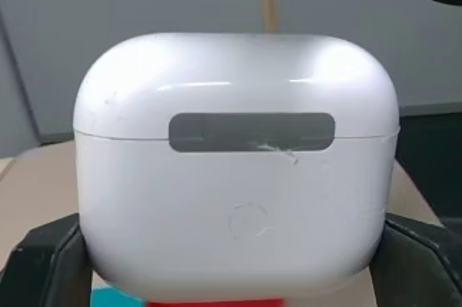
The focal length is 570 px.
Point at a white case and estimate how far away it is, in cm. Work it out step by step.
Position in the image: (259, 212)
Opposite edges: (77, 167), (391, 167)
Size in the image = 391 − 77 = 314 px
True size ≈ 4.8 cm
Depth = focal length × true size ÷ size in the image = 570 × 4.8 ÷ 314 = 8.7 cm
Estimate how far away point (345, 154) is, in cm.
8.4
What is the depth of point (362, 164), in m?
0.084
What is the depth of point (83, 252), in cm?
9.3
